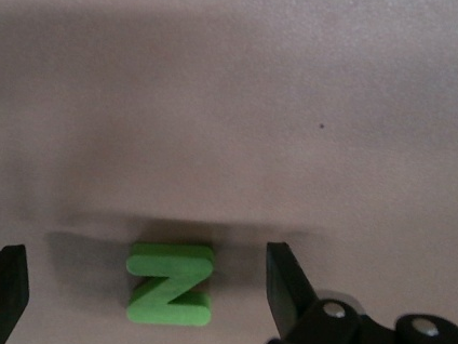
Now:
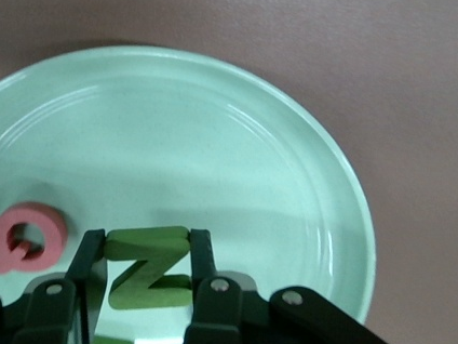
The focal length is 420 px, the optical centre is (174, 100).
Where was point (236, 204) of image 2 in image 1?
out of view
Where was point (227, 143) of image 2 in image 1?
out of view
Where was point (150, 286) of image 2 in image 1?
moved
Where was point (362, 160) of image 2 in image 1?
out of view
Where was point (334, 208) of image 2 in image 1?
out of view
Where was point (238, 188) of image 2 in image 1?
out of view
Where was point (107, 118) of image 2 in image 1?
out of view
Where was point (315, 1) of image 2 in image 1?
out of view
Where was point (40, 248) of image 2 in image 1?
out of view
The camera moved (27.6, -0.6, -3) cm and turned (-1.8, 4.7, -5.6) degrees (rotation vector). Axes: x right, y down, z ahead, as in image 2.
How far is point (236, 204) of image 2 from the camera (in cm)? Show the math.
Match in image 1: out of view, so can't triangulate
Depth by eye ≈ 18.9 cm
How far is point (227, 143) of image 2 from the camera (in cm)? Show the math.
Match in image 1: out of view, so can't triangulate
Depth by eye ≈ 18.1 cm
